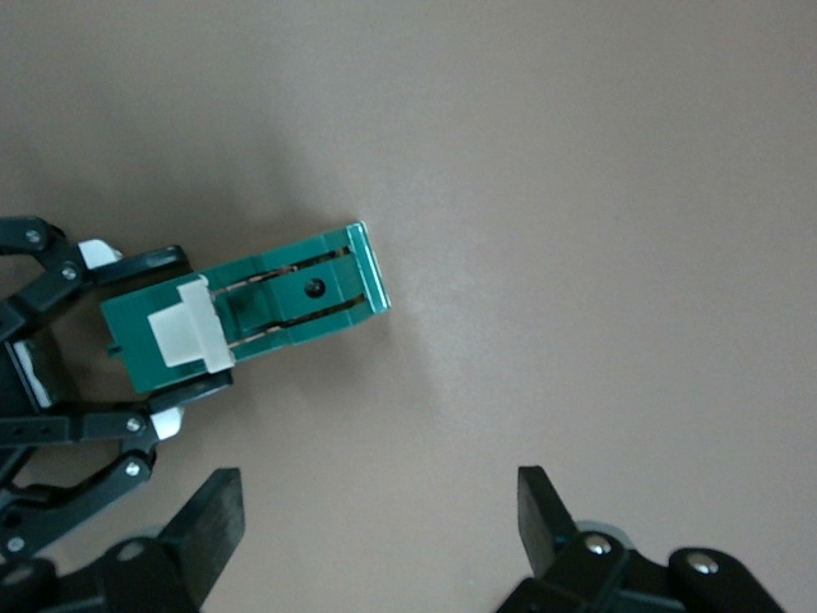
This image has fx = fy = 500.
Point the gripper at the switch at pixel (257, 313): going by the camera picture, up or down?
up
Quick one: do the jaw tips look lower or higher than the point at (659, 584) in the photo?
higher
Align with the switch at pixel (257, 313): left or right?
left
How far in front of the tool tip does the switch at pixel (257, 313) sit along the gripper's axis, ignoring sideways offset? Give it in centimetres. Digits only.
5.9
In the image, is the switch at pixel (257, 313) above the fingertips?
yes
